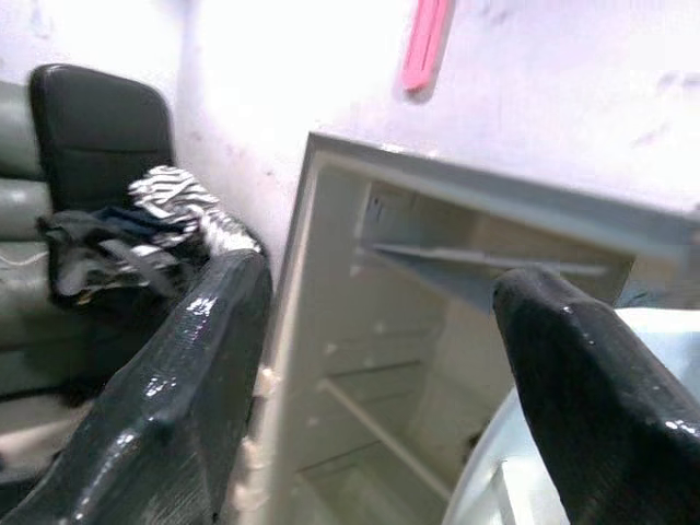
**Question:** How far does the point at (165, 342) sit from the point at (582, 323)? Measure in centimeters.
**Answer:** 6.4 cm

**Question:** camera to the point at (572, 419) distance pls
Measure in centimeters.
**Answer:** 6.9 cm

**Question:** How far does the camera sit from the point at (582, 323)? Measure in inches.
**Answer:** 2.7 in

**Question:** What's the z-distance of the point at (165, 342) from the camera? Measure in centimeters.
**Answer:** 6.3 cm

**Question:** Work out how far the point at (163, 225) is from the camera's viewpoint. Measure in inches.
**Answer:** 44.5 in

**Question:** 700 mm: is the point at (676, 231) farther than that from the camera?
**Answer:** no

